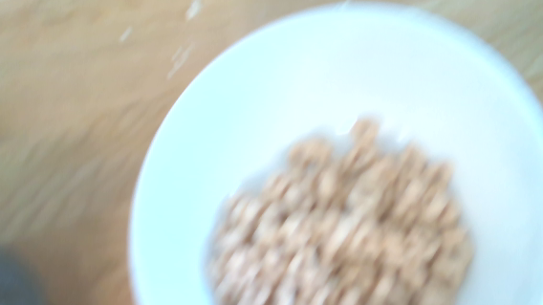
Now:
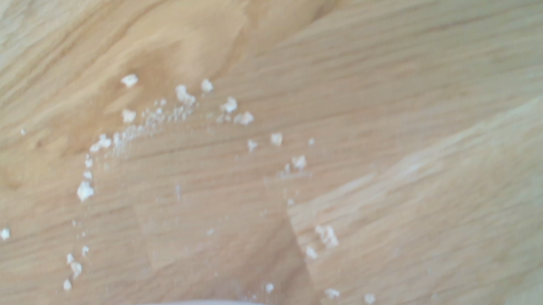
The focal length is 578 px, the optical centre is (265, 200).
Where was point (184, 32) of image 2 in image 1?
out of view
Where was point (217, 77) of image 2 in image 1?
out of view
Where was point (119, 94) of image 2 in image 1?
out of view
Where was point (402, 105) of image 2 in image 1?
out of view
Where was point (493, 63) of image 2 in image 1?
out of view
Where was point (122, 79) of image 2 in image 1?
out of view
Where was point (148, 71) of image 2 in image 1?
out of view
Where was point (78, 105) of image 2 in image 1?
out of view
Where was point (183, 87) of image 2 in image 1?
out of view
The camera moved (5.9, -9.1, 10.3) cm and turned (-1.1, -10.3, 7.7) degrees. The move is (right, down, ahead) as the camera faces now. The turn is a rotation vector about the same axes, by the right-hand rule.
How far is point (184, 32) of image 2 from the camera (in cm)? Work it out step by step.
Same point in image 1: out of view, so can't triangulate
Depth ≈ 19.4 cm
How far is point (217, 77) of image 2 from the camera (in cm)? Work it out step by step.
Same point in image 1: out of view, so can't triangulate
Depth ≈ 18.7 cm
